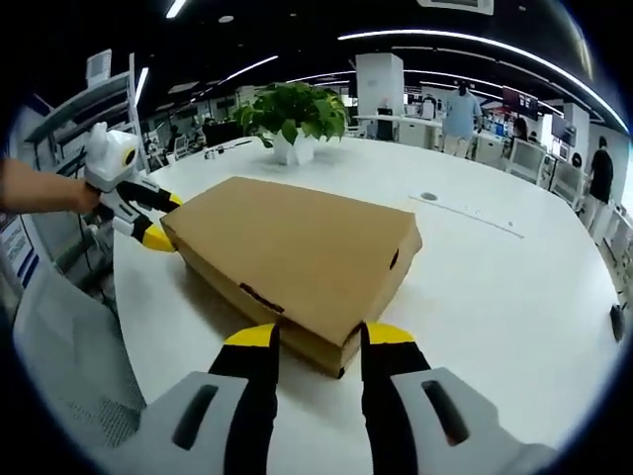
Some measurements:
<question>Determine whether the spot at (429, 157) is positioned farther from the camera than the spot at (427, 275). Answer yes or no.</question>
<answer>Yes</answer>
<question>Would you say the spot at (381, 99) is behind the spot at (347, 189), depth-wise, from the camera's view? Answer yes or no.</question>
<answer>Yes</answer>
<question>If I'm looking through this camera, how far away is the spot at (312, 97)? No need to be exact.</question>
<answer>54 centimetres</answer>
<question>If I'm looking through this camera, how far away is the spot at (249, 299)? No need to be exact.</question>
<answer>13 centimetres</answer>
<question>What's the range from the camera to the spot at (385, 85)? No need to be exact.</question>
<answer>415 centimetres</answer>
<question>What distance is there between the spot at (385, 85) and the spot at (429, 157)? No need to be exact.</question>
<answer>505 centimetres</answer>
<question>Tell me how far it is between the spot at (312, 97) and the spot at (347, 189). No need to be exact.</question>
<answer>33 centimetres</answer>
